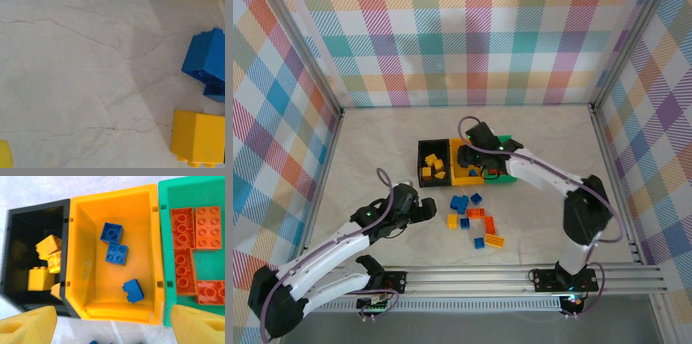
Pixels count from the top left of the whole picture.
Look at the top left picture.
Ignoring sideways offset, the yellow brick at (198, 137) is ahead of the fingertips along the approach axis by 74 mm.
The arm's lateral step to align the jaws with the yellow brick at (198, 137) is 61 mm to the right.
